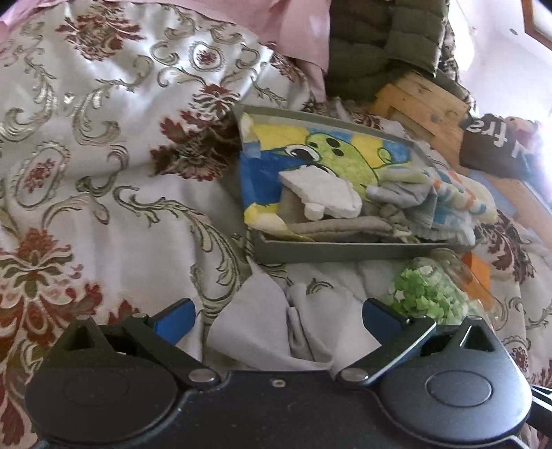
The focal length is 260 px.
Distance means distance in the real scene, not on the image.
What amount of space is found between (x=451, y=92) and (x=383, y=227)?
68.4 centimetres

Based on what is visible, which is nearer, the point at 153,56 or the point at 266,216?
the point at 266,216

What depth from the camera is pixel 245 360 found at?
5.44 inches

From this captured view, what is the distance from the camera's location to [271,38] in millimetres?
536

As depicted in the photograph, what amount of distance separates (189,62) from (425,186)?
36.9 centimetres

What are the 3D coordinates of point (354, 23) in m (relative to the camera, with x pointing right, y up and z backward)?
(0.208, 0.549, -0.525)

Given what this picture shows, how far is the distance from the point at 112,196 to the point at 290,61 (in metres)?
0.491

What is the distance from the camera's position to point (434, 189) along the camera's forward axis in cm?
25.1

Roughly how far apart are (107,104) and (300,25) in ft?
1.613

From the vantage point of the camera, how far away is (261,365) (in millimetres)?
138

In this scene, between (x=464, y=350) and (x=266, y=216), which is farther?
(x=266, y=216)

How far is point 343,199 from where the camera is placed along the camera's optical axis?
0.250 metres

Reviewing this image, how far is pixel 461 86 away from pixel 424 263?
74.4 cm

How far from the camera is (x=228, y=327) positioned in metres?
0.149

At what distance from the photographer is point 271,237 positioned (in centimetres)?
21.7

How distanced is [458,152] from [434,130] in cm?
8.4

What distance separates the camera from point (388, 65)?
551 millimetres

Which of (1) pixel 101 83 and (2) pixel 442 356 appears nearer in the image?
(2) pixel 442 356

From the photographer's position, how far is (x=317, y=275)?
24.1cm

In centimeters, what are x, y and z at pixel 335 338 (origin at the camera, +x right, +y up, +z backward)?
(4.7, -8.9, -18.8)

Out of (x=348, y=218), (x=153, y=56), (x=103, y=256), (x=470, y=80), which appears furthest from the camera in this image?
(x=470, y=80)

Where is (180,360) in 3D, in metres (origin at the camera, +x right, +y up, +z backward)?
(-0.027, -0.038, -0.063)

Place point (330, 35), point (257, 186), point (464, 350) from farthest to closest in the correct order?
1. point (330, 35)
2. point (257, 186)
3. point (464, 350)
